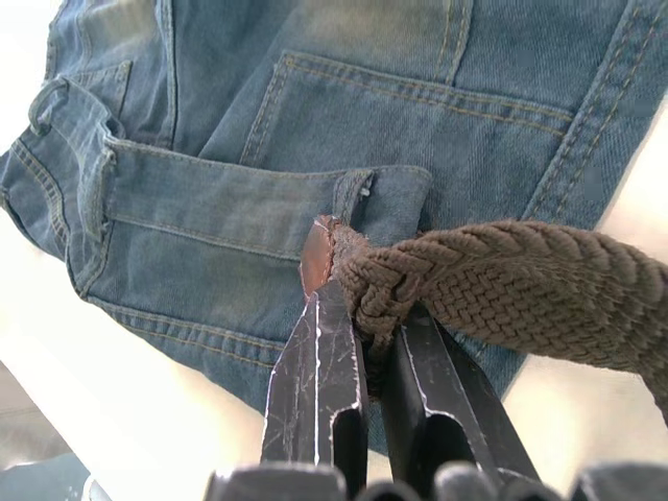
Which is the more faraway one, point (562, 90) or the braided belt at (501, 287)? Answer in a sentence.

Point (562, 90) is farther.

depth of point (25, 295)
Tell me briefly.

Approximately 321 millimetres.

Which is farther from the spot the photo was taken from, point (523, 232) or point (482, 160)? Answer in a sentence.

The farther one is point (482, 160).

Check: point (389, 42) nearer than 100 millimetres to camera? True or false?

False

